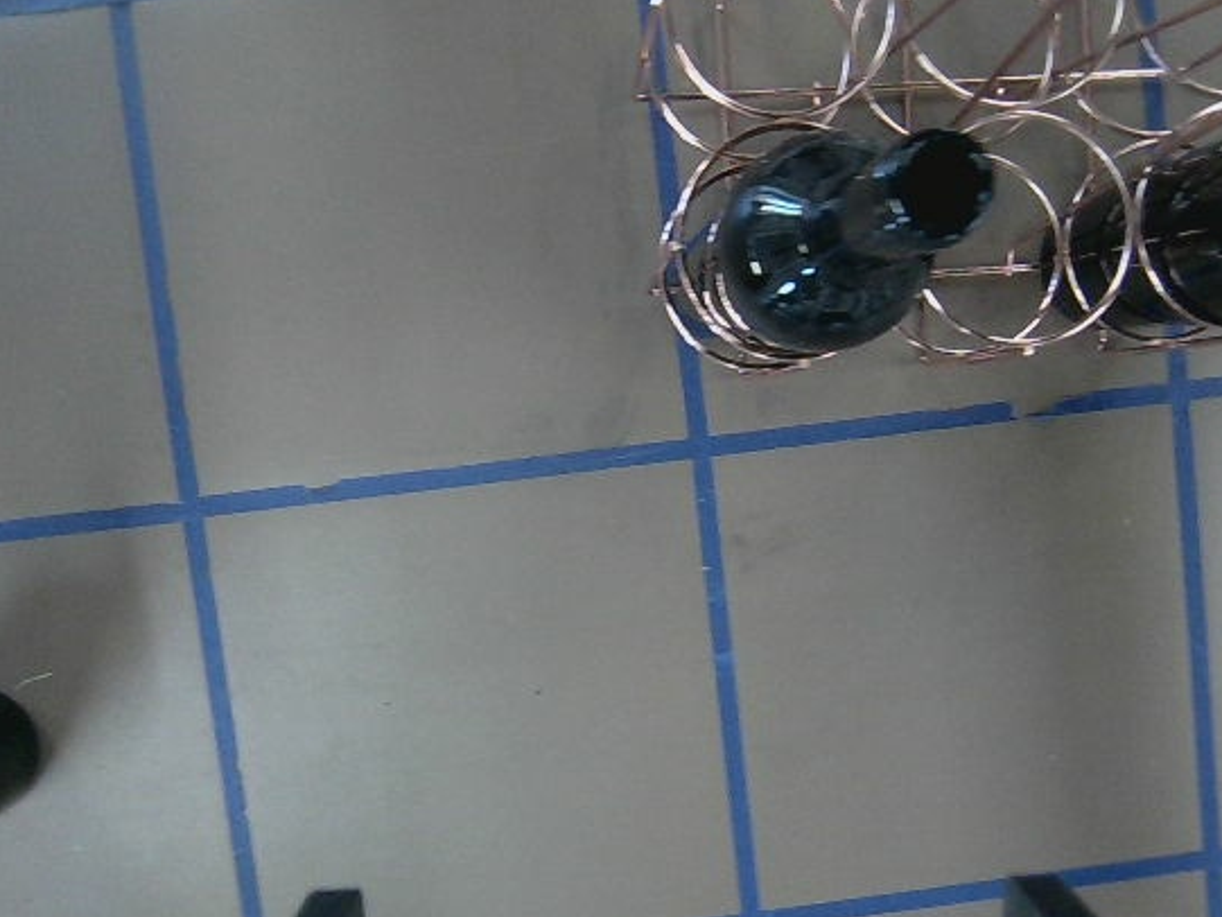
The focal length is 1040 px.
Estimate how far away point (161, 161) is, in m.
0.483
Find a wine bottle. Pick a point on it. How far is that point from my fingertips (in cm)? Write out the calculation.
Where the fingertips would meet: pixel (678, 905), depth ≈ 16.0 cm
Wine bottle: pixel (832, 226), depth ≈ 30.6 cm
Forward = object depth - fingertip depth = 30.6 - 16.0 = 14.6 cm
Right of the fingertips ≈ 5.5 cm
Down from the fingertips ≈ -14.4 cm
Straight-line distance = √(forward² + right² + down²) = √(14.6² + 5.5² + (-14.4)²) = 21.2 cm
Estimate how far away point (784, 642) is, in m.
0.514
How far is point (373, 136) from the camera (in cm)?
48.6
